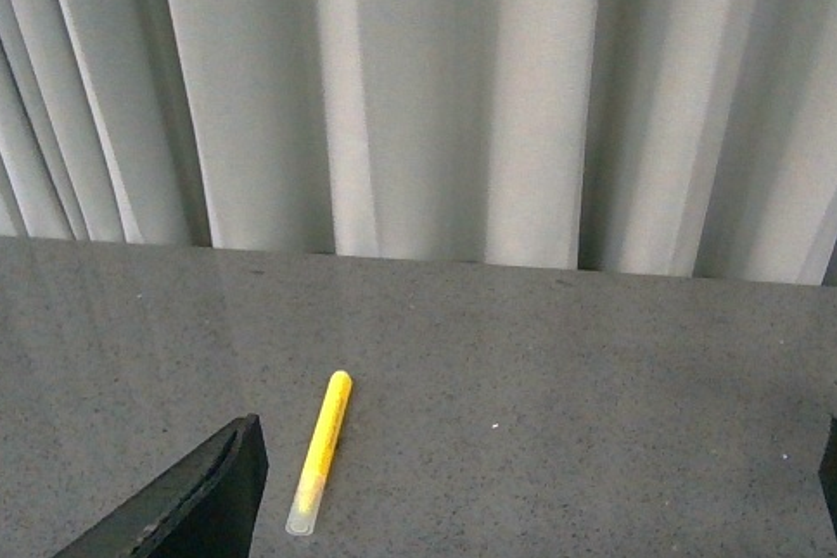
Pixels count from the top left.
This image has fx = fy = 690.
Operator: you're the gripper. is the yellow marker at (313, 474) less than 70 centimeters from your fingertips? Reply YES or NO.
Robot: YES
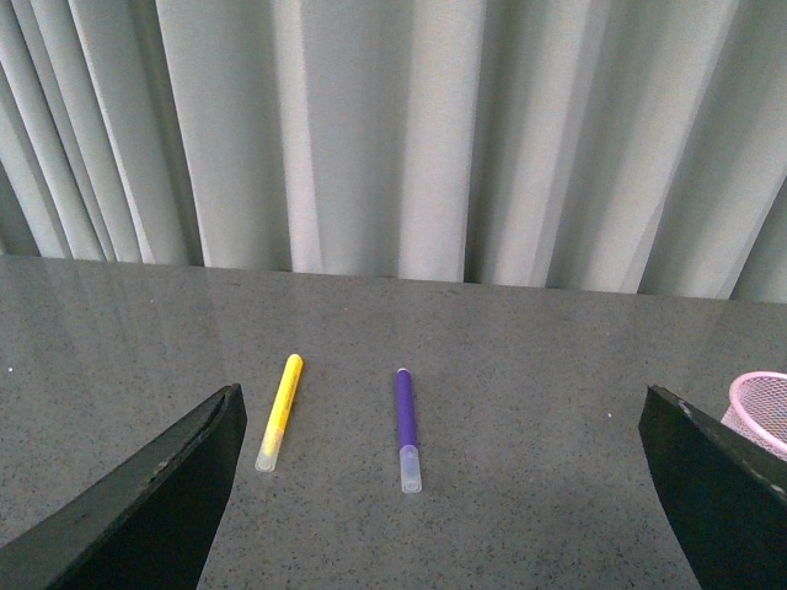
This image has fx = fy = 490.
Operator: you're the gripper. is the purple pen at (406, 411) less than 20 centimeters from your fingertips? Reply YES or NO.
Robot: NO
